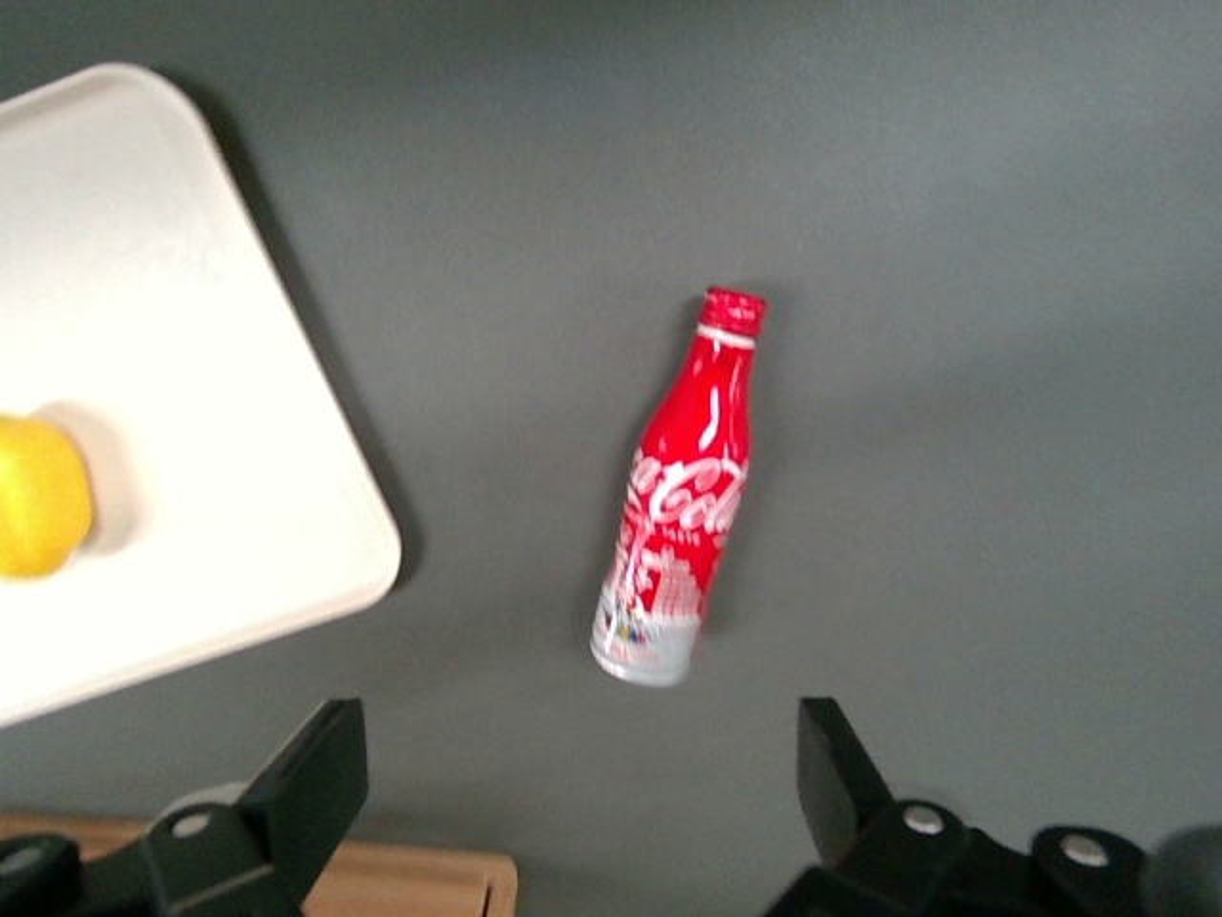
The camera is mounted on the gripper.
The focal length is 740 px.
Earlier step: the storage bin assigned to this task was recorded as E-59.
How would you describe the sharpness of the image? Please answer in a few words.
Slightly soft and grainy.
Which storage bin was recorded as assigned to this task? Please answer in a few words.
Bin E-59.
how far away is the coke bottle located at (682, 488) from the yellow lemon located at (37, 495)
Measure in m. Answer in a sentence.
It comes to 0.297 m.
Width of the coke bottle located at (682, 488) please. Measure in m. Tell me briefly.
0.051 m, roughly.
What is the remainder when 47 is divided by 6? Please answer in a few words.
The remainder is 5.
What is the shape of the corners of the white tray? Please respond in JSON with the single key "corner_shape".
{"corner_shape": "rounded"}
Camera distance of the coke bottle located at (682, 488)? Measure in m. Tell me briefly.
Somewhere near 0.318 m.
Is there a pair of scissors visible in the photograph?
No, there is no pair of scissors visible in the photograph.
